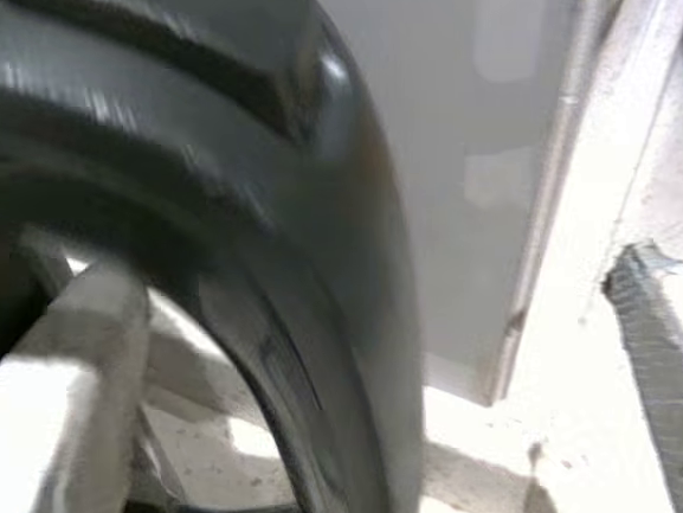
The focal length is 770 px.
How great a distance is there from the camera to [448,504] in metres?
0.25

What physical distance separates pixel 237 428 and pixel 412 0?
0.17 meters

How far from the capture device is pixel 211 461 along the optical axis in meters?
0.26

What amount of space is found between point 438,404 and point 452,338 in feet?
0.10

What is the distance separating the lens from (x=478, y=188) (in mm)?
170

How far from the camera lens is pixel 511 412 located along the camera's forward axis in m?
0.23

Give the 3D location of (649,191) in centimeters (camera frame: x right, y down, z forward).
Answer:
(13.7, -2.8, 35.0)

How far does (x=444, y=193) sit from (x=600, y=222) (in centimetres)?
13.4

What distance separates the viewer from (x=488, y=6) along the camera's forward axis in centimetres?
14.0

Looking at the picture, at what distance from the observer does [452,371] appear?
220mm

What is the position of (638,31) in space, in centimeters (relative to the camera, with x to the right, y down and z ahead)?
(13.6, -10.3, 36.6)

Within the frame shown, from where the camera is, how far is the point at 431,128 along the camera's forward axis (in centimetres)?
16.3

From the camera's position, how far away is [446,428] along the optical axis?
225 millimetres

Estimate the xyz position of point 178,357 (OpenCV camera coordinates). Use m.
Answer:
(-0.055, 0.034, 0.256)

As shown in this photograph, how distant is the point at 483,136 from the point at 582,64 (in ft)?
0.08

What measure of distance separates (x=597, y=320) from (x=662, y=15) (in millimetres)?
166

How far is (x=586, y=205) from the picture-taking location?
0.945 feet
